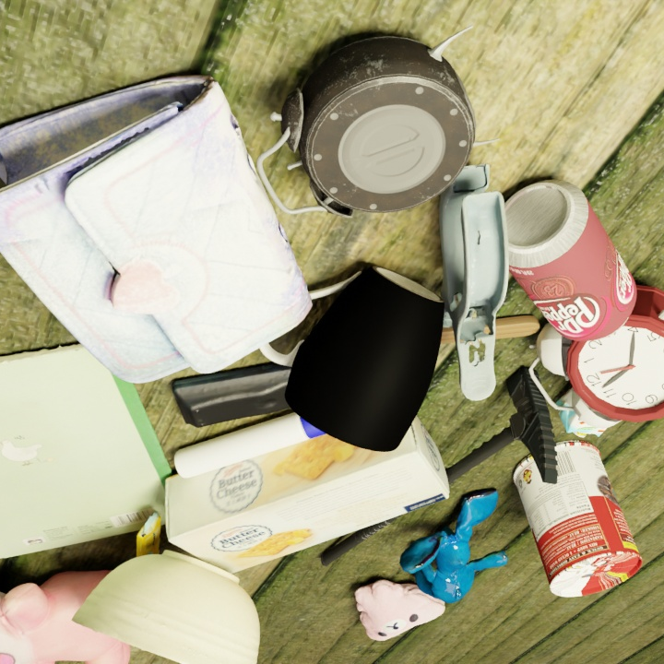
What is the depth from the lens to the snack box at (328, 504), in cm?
68.8
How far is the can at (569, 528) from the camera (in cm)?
78.6
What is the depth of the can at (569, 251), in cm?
54.4
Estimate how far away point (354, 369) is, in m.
0.504
